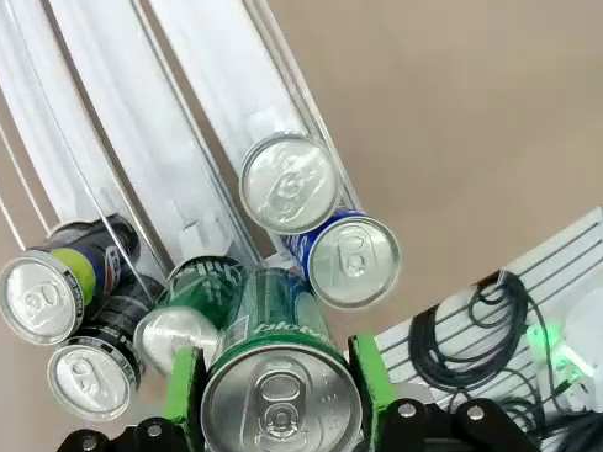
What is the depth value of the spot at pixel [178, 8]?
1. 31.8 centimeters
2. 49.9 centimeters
1
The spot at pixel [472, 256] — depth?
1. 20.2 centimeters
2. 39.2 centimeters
2
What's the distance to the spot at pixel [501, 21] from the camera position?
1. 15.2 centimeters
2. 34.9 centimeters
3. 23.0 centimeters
2
